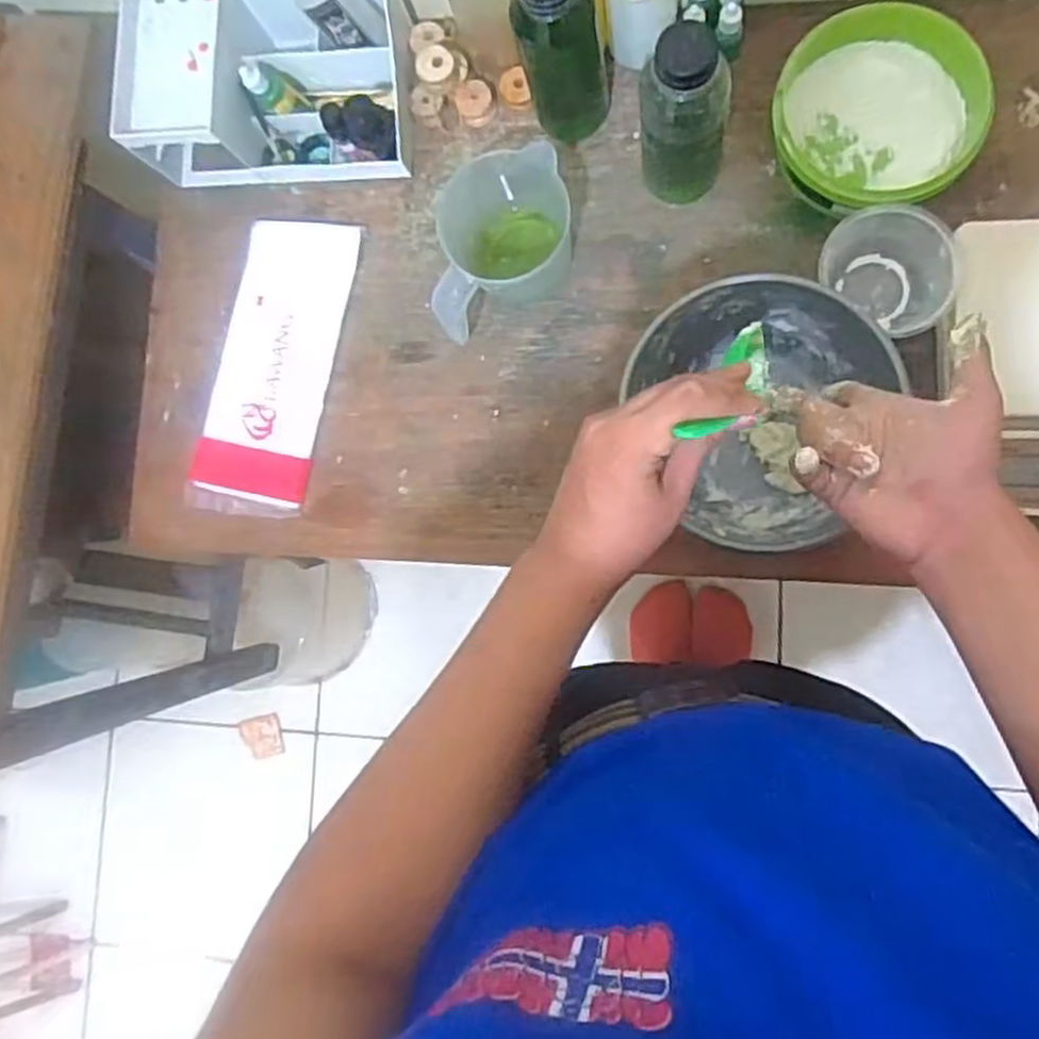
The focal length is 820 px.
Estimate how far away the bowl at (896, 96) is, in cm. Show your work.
Opposite edges: (770, 109), (995, 109)
Real size ≈ 17.9 cm
Size in pixels = 995 − 770 = 225 px
Depth = focal length × real size ÷ size in pixels = 820 × 17.9 ÷ 225 = 65.2 cm
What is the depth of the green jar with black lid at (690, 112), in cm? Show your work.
Opposite edges: (685, 19), (685, 205)
Real size ≈ 14.0 cm
Size in pixels = 205 − 19 = 186 px
Depth = focal length × real size ÷ size in pixels = 820 × 14.0 ÷ 186 = 61.7 cm
